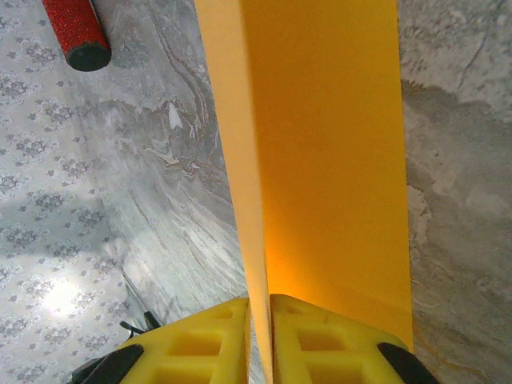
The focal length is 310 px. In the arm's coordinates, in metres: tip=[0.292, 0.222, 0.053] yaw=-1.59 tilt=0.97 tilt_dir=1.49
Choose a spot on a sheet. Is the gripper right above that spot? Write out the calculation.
Sheet: pixel (328, 160)
Going straight down, the gripper lands at: (344, 267)
Error right in the image ≈ -0.010 m
Error up in the image ≈ 0.038 m
Image right, in the arm's axes = (cos(yaw), sin(yaw)) = (cos(-1.59), sin(-1.59)) = (-0.019, -1.000)
Image up, in the arm's axes = (-sin(yaw), cos(yaw)) = (1.000, -0.019)
Move = error right × image right + error up × image up = -0.010 × (-0.019, -1.000) + 0.038 × (1.000, -0.019) = (0.038, 0.009) m
New position = tip + move = (0.292, 0.222) + (0.038, 0.009) = (0.330, 0.231) m
Distance to move = √(0.038² + 0.009²) = 0.039 m
Lined up (within 0.02 m)? 0.039 ≥ 0.02, so no
